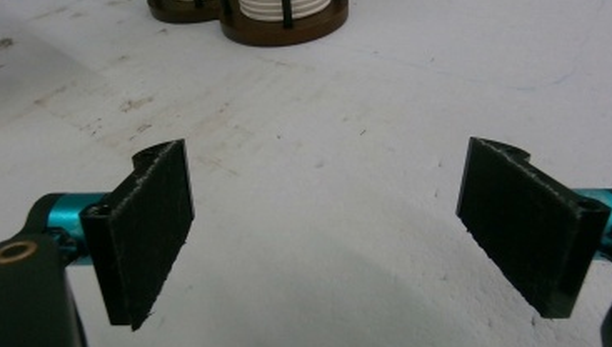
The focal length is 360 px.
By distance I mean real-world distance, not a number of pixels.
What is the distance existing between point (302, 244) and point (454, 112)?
11.4cm

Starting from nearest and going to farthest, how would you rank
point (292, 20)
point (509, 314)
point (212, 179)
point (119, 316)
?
point (119, 316), point (509, 314), point (212, 179), point (292, 20)

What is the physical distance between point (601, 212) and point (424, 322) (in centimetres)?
7.0

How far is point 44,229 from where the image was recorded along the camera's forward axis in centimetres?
7.4

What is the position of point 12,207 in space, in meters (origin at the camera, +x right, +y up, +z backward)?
(-0.145, -0.017, -0.174)

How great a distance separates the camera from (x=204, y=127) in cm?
20.7

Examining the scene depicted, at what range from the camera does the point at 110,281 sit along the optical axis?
0.068 meters

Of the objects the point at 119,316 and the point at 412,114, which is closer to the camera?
the point at 119,316

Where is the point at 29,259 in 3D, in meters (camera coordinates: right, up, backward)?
(-0.047, -0.015, -0.059)

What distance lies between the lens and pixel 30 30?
345 millimetres

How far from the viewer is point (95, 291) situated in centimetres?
13.6

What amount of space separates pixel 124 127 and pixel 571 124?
24.3 centimetres

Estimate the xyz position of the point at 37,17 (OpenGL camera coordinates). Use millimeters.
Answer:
(-279, 162, -369)

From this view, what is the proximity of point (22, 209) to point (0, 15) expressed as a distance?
33.9cm

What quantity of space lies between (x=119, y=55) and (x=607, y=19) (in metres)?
0.360

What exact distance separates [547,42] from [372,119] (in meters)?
0.141

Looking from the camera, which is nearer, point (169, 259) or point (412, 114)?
point (169, 259)

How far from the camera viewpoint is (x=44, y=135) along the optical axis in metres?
0.215

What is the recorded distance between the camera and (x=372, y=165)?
0.174m

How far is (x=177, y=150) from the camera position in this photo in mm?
100

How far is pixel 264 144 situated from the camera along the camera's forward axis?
0.192m

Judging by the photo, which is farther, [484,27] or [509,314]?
[484,27]

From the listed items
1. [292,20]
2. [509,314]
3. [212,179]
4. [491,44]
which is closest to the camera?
[509,314]
